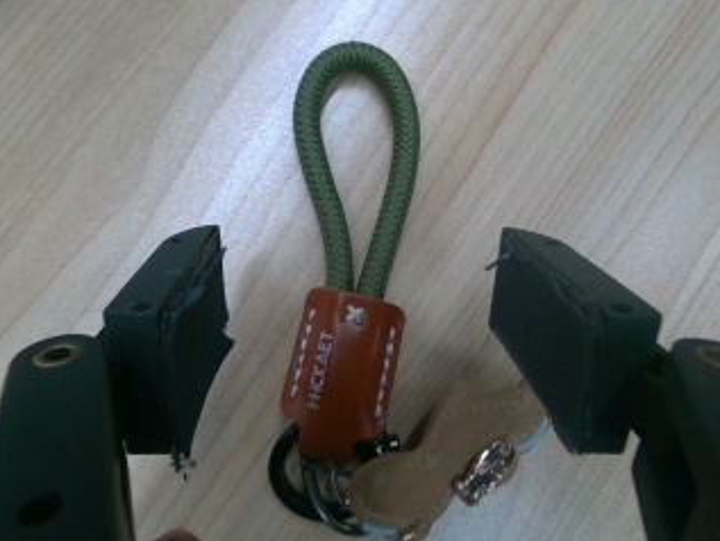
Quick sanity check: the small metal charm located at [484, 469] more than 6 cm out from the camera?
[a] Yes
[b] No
a
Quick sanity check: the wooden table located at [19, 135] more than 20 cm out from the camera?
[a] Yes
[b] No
b
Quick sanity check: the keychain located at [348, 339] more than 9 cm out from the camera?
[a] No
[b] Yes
b
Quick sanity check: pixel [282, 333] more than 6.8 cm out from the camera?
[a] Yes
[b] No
a
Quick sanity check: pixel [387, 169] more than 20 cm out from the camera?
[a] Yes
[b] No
b
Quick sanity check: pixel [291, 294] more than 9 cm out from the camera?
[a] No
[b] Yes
b
